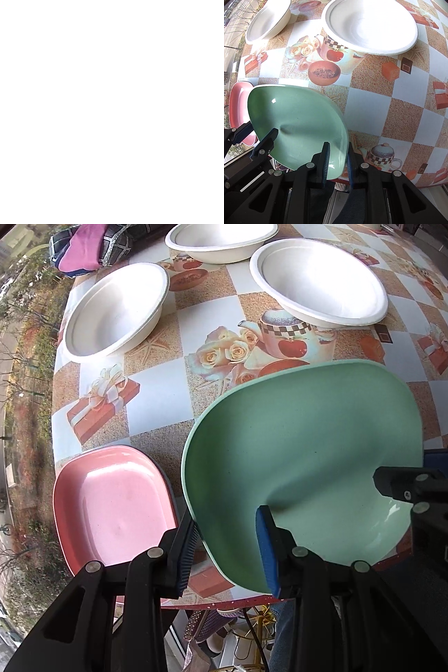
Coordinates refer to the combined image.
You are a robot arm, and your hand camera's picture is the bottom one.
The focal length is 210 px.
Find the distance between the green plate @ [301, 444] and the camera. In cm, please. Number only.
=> 12.0
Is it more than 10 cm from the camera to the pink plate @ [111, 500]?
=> yes
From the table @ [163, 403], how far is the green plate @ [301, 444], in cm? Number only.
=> 13.0
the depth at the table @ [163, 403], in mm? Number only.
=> 190
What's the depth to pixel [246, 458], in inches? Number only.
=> 4.8
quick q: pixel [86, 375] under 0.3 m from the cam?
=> yes
